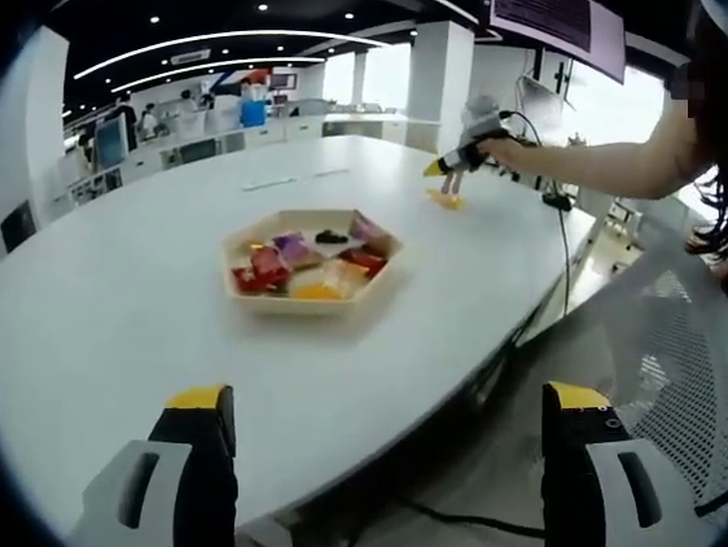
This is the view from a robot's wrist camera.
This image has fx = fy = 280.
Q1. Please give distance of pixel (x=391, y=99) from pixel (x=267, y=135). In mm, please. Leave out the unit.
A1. 4432

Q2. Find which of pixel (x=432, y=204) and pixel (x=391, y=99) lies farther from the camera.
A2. pixel (x=391, y=99)

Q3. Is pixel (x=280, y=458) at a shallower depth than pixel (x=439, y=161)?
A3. yes

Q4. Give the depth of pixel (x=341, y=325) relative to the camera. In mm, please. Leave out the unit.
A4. 249

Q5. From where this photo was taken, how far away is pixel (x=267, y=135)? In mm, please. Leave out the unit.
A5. 2145

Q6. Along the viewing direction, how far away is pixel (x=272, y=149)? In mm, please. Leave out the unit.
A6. 971

